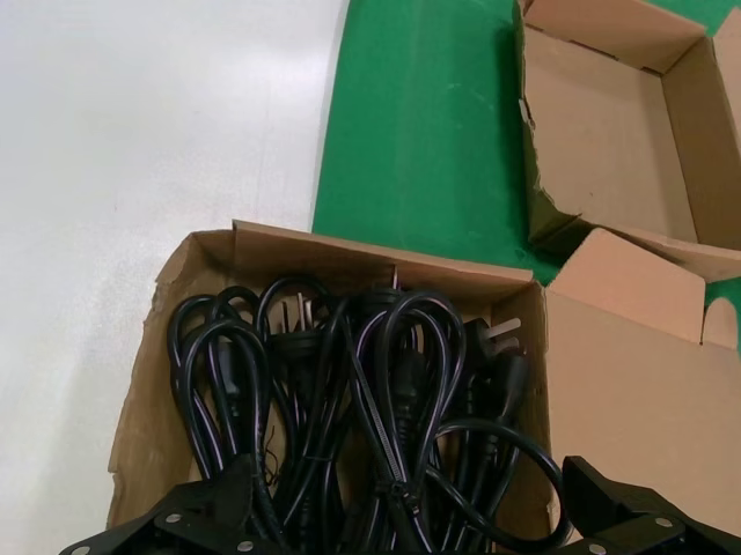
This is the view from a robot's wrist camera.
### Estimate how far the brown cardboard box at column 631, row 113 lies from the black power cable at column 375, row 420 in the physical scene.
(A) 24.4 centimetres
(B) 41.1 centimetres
(B)

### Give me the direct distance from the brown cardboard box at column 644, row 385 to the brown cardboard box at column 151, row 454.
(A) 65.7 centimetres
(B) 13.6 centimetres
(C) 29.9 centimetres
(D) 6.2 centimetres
(C)

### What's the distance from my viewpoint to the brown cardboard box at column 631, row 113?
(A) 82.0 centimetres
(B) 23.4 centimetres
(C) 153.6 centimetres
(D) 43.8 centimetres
(D)

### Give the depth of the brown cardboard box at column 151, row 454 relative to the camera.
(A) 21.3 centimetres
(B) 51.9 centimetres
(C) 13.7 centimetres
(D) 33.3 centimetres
(A)

